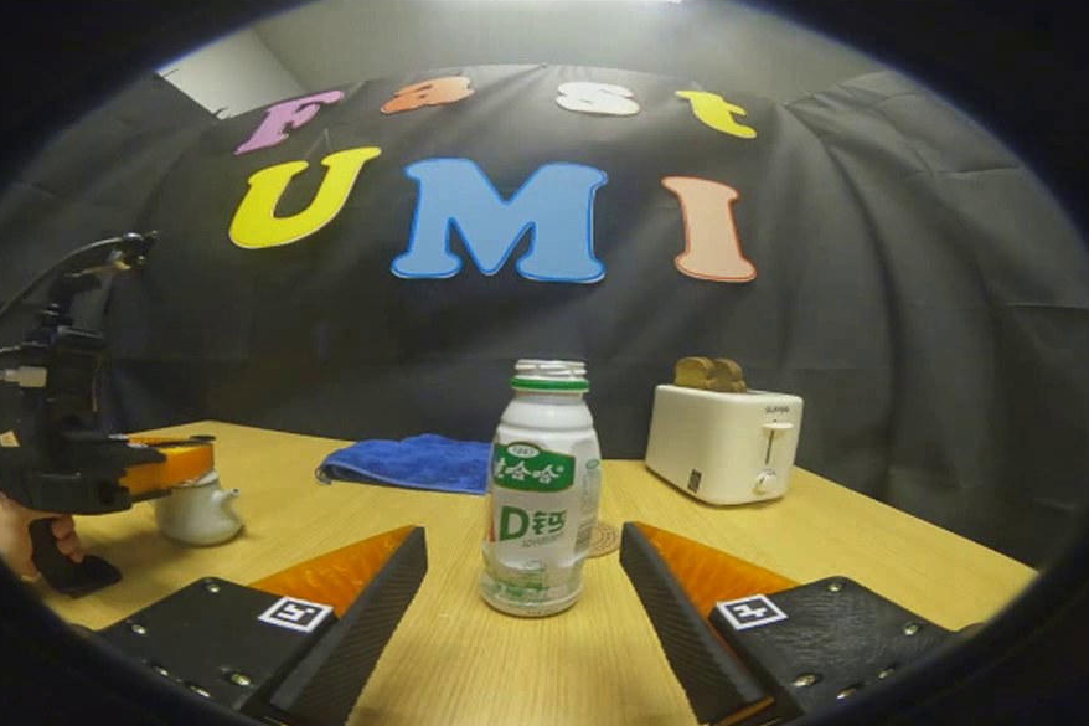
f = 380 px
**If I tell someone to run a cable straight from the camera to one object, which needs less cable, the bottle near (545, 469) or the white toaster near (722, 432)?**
The bottle

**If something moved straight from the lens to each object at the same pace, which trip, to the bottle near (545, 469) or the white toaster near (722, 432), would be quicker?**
The bottle

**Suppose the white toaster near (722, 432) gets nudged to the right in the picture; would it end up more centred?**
No

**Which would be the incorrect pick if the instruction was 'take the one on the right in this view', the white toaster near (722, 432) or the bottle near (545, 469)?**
The bottle

